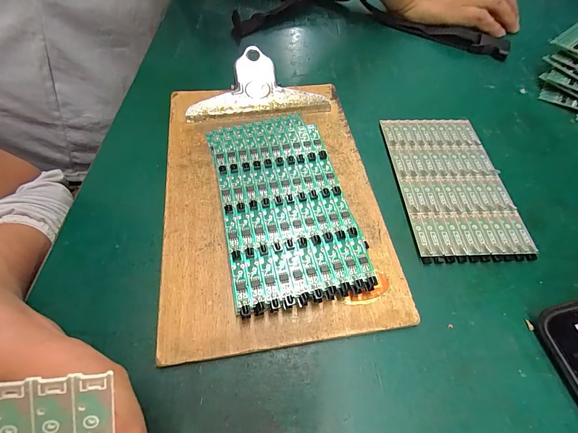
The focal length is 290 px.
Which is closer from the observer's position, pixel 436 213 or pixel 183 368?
pixel 183 368

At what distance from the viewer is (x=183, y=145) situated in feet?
0.73

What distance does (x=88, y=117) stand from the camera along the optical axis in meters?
0.38

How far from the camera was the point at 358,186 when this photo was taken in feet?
0.70

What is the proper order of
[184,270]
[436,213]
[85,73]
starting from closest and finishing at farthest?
[184,270] → [436,213] → [85,73]

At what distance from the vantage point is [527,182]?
231mm

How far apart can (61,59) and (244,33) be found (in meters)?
0.20

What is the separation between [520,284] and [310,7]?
0.38 metres

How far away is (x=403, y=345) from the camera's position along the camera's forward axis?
0.536 ft

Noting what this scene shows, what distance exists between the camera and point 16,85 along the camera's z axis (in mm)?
308

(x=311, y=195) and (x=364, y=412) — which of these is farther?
(x=311, y=195)

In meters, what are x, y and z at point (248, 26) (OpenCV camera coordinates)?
(-0.047, -0.220, 0.334)

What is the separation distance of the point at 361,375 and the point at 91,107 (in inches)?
16.72

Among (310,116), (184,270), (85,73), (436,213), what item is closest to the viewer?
(184,270)

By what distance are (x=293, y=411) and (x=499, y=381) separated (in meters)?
0.11

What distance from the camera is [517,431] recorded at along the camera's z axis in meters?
0.14

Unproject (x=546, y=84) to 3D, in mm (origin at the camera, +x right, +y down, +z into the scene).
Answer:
(261, -134, 293)

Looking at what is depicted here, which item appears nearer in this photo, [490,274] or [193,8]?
[490,274]

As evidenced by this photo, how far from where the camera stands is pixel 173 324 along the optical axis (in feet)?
0.52

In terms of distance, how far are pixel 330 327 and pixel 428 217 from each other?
104 millimetres

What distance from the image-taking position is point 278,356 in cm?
15.7

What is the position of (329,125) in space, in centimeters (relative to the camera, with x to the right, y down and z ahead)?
(3.4, -7.7, 24.4)

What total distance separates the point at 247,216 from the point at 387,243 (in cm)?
9.3
